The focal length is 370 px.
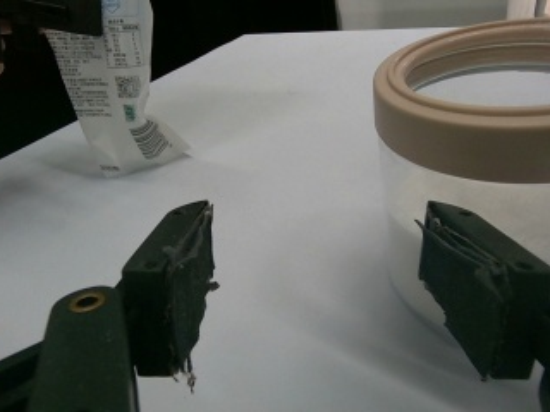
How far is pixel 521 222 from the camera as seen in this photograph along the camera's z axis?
0.314ft

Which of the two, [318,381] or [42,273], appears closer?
[318,381]

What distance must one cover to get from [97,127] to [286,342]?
22.3 centimetres

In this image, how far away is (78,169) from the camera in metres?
0.343

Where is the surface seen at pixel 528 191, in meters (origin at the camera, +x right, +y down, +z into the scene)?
(0.063, -0.004, 0.091)

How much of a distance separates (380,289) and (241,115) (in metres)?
0.237

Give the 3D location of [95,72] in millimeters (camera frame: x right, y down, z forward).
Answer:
(-128, -95, 268)

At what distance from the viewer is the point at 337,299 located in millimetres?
170

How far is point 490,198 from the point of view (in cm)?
8.6

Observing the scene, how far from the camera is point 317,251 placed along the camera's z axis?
196 mm

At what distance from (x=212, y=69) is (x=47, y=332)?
18.64 inches

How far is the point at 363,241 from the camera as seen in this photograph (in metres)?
0.195

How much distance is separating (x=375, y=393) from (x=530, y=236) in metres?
0.077

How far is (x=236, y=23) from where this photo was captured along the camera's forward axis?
1.372m

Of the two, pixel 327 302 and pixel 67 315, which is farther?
pixel 327 302

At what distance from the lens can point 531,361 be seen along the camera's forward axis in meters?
0.069

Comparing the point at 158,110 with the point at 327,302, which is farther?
the point at 158,110
